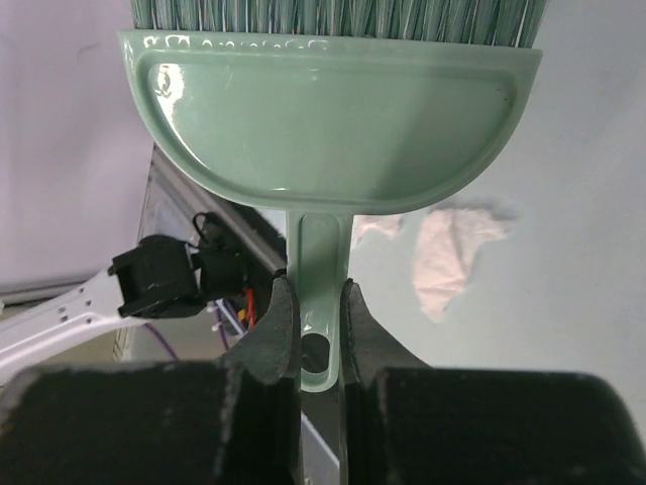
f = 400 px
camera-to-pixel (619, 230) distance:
0.236 m
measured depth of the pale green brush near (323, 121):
0.119 m
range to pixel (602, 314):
0.245 m
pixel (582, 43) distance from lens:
0.242 m
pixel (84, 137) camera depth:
0.594 m
